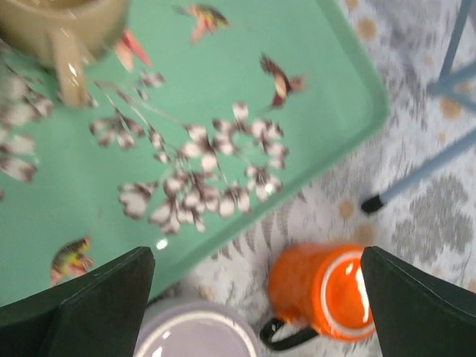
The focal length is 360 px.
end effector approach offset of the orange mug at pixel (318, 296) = 49 millimetres
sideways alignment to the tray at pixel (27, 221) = 189 millimetres to the left
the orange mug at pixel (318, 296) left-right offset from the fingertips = 46 millimetres to the right
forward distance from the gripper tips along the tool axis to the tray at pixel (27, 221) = 92 millimetres
